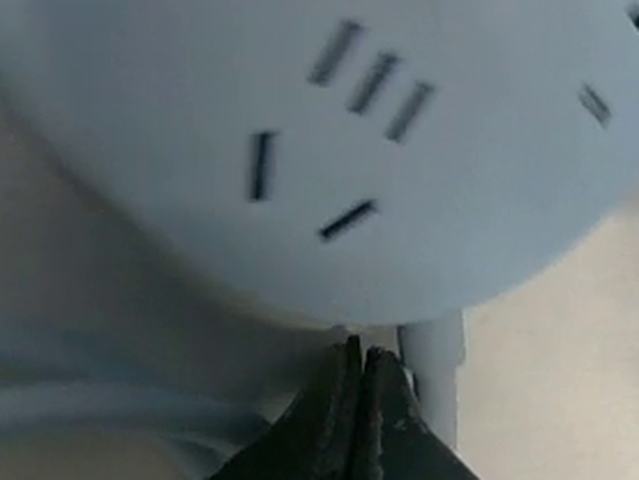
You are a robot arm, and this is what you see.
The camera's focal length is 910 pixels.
distance camera to the spot at pixel (17, 128) (centimetres): 11
the spot at pixel (552, 135) distance from viewpoint (centimetres): 12
the spot at pixel (635, 423) distance to camera (centimetres): 21
